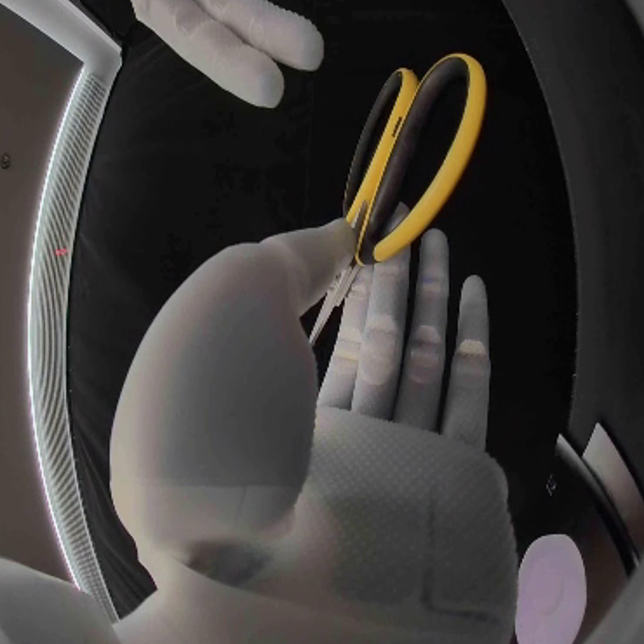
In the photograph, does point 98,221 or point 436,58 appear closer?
point 436,58

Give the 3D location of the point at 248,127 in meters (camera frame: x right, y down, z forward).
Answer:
(-0.193, -0.414, 0.525)

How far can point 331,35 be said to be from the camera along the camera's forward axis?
466 millimetres

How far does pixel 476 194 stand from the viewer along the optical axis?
0.411m

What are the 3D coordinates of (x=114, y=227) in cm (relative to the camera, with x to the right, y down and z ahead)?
(-79.5, -27.6, 65.5)

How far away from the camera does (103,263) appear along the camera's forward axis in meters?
0.665

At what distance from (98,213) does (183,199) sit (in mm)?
569

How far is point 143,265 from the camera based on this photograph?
613 millimetres

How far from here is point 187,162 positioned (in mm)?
575

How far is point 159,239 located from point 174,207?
0.095 m

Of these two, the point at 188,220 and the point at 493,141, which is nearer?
the point at 493,141

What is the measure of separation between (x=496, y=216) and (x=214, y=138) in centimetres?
73.8

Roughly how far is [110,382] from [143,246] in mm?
437

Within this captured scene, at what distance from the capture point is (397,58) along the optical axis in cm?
43.3

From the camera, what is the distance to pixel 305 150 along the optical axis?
19.19 inches

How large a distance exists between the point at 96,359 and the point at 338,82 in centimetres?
113.9

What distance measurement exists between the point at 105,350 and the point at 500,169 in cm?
129.2

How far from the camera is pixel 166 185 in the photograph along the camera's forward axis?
0.595m

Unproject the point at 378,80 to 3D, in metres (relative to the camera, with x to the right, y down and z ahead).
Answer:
(0.148, -0.461, 0.446)

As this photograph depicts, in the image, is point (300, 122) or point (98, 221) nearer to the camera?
point (300, 122)

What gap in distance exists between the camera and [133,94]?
2.183 ft
